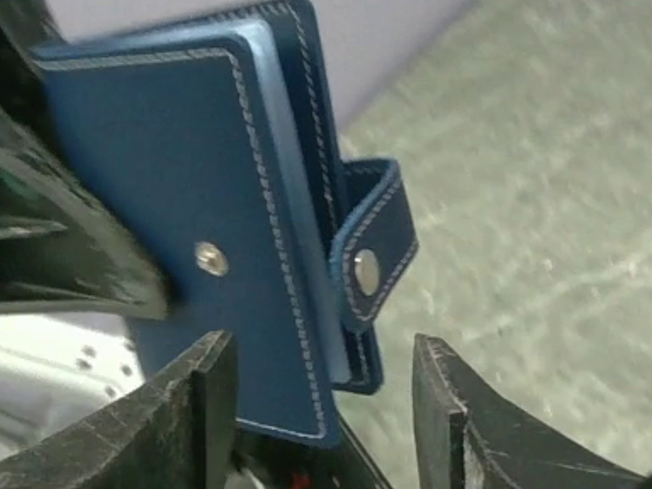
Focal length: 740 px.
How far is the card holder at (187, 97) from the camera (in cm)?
17.5
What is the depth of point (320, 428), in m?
0.184
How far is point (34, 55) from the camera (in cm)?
18.3
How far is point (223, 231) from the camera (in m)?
0.172
